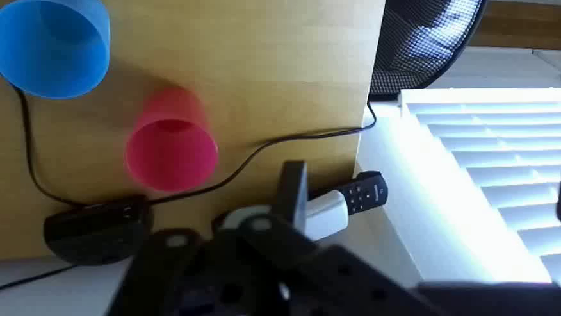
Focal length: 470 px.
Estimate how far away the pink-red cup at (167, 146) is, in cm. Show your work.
Real size ~ 9.1 cm
Opposite edges: (149, 99), (184, 190)
Size in the image = sqrt((184 - 149)**2 + (190 - 99)**2) = 97 px
Distance from the camera = focal length * real size / size in the image = 470 * 9.1 / 97 = 44.1 cm
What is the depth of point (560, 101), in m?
0.980
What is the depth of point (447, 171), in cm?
69.8
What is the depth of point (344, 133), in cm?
55.1
